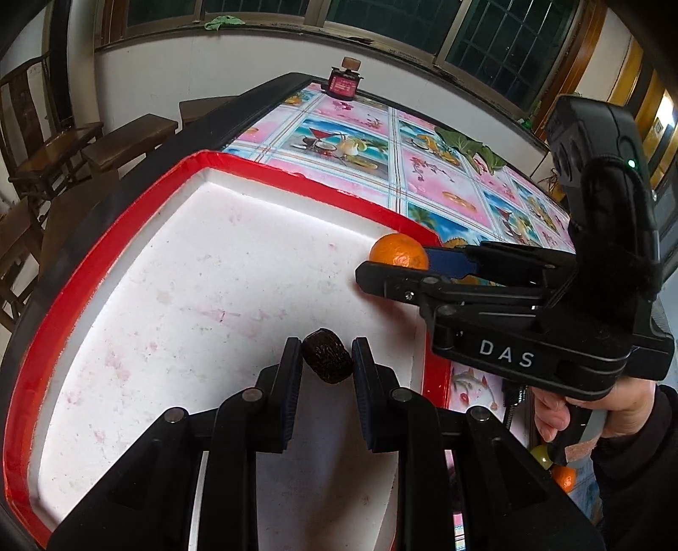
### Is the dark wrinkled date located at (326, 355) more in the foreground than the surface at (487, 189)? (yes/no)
yes

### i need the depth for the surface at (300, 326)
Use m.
approximately 0.143 m

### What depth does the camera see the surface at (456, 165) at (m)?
approximately 0.366 m

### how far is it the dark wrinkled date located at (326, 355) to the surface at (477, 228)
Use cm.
approximately 25.0 cm

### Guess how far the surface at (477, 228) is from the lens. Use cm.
approximately 26.4 cm

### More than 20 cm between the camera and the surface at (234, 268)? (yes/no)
no

